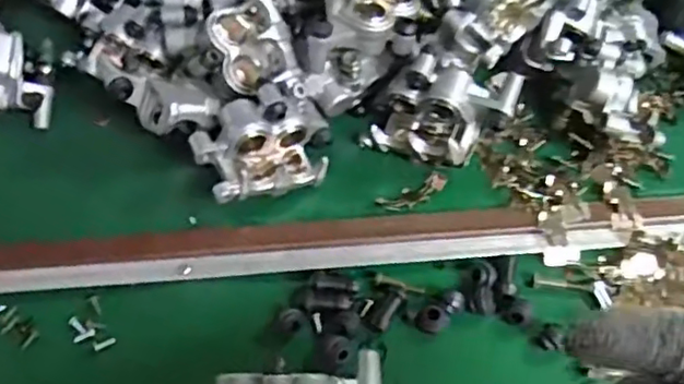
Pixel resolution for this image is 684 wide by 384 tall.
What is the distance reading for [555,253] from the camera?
0.460 metres

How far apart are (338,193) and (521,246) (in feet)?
0.460

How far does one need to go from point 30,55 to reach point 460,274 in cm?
38.1

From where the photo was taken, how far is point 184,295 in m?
0.442

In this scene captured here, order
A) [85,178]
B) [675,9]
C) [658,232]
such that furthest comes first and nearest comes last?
[675,9], [85,178], [658,232]

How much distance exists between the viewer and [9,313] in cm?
43.0

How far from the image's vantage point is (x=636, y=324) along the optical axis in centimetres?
20.3

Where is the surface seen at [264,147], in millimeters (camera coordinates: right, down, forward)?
(-56, -32, 494)

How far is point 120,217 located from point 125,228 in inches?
0.44

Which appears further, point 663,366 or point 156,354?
point 156,354

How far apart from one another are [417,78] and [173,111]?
175 mm

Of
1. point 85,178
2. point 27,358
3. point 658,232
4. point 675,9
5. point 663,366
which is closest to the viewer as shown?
point 663,366

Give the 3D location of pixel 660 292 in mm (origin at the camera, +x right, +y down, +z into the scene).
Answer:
(206, 65, 438)

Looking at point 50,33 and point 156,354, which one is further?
point 50,33

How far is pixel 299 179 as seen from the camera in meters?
0.486

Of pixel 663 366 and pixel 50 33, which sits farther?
pixel 50 33

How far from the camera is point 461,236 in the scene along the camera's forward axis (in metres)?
0.467

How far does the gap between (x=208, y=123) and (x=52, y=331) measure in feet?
0.575

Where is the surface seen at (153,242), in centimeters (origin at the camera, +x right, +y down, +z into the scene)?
(-13.2, 3.5, 47.1)

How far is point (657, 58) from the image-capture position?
588mm

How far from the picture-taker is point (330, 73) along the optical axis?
523 millimetres

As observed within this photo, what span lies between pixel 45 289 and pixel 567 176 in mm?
371

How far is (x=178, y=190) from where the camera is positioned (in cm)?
51.2
